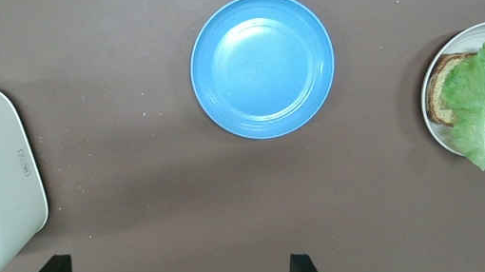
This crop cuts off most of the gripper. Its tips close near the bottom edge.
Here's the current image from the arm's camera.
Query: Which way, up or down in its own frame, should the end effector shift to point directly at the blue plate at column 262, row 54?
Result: Up.
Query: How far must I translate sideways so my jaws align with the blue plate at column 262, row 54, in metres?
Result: Right 0.090 m.
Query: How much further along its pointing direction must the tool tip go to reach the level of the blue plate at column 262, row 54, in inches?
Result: 14.4 in.
